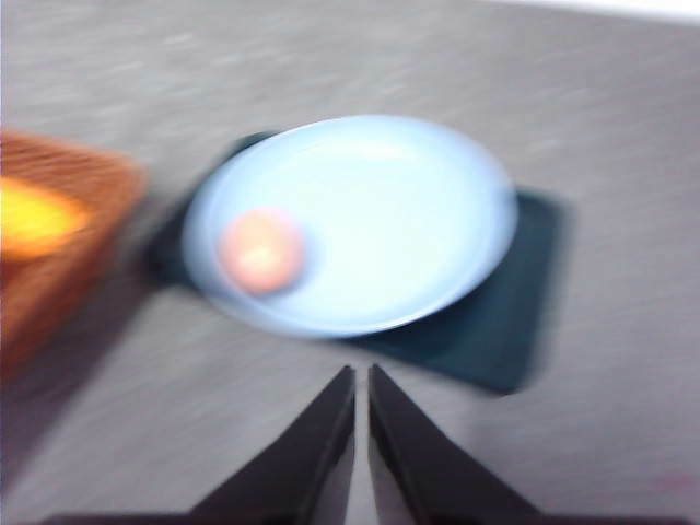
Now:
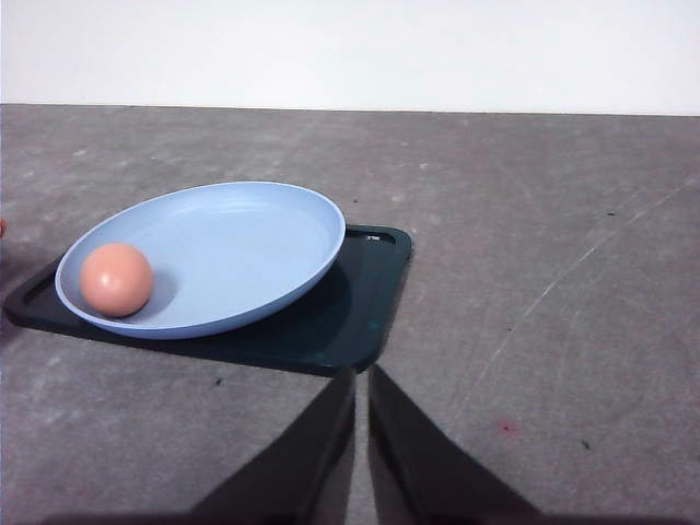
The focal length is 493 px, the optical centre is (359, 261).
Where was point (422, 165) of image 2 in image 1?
[579, 93]
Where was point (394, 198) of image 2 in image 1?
[546, 142]
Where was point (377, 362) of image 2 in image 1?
[540, 380]
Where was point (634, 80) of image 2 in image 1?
out of view
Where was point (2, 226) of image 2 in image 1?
[140, 176]
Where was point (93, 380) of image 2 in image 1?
[245, 357]
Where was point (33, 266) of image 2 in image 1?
[163, 199]
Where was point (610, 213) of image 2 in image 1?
out of view
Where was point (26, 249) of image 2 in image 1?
[150, 175]
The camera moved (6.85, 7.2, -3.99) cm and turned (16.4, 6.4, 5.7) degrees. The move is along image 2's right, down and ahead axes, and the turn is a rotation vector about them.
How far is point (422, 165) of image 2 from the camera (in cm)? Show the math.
In image 1: (579, 93)
Lens distortion: small
Without the rotation = (579, 93) rotated by (-16.4, -6.4, -5.7) degrees = (496, 227)
Parallax in x = 496 − 422 = 74 px
Pixels from centre = 496 − 359 = 137 px
Depth = (focal length × move right − pixels from centre × move ahead) ÷ parallax = (493 × 6.85 − 137 × (-3.99)) ÷ 74 = (3377.05 − (-546.63)) ÷ 74 = 3923.68 ÷ 74 = 53.0 cm
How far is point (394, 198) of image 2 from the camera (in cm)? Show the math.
In image 1: (546, 142)
Lens distortion: small
Without the rotation = (546, 142) rotated by (-16.4, -6.4, -5.7) degrees = (475, 273)
Parallax in x = 475 − 394 = 81 px
Pixels from centre = 475 − 359 = 116 px
Depth = (focal length × move right − pixels from centre × move ahead) ÷ parallax = (493 × 6.85 − 116 × (-3.99)) ÷ 81 = (3377.05 − (-462.84)) ÷ 81 = 3839.89 ÷ 81 = 47.4 cm
